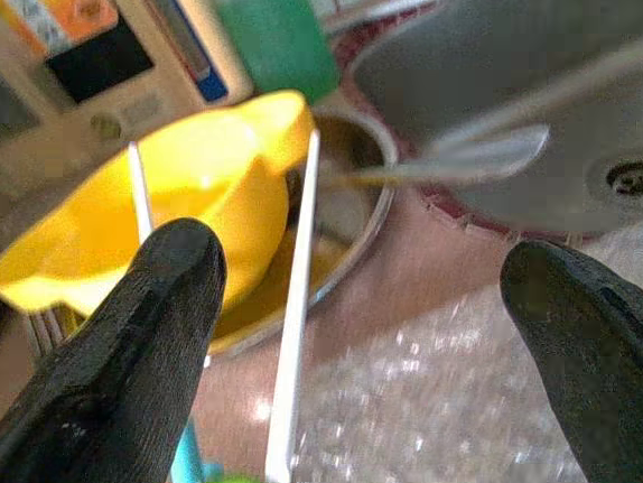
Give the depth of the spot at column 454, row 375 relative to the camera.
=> 12.8 centimeters
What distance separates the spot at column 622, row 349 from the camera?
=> 6.7 centimeters
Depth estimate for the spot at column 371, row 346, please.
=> 14.7 centimeters
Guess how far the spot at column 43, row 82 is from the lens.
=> 28.5 centimeters
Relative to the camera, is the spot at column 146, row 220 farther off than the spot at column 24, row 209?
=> no
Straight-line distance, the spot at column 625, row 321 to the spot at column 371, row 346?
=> 8.7 centimeters
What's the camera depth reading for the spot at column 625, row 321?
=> 6.8 centimeters
